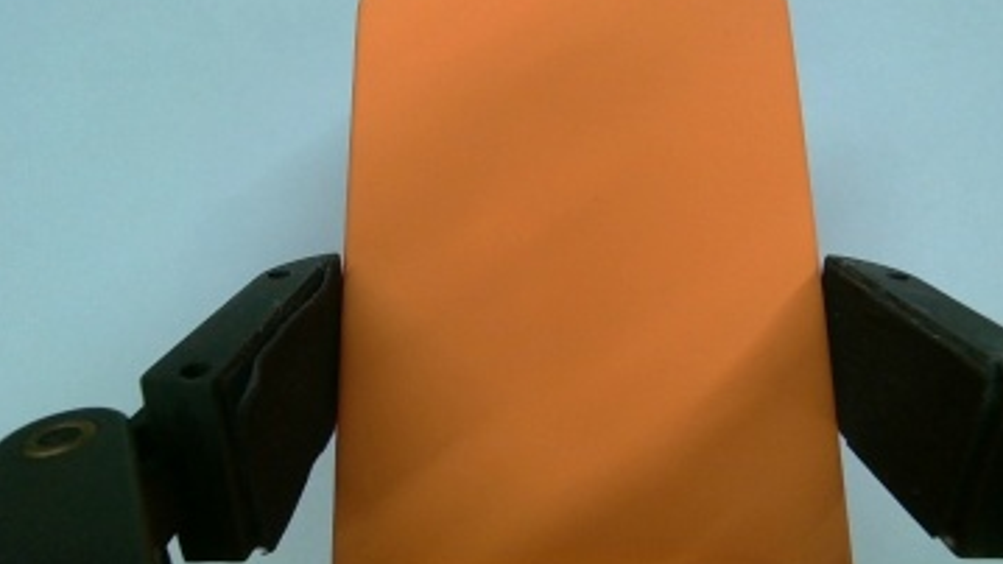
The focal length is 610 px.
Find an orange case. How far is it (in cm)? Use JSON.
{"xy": [588, 478], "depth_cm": 8.0}
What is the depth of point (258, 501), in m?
0.069
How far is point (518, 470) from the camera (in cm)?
8.0
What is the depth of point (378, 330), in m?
0.084
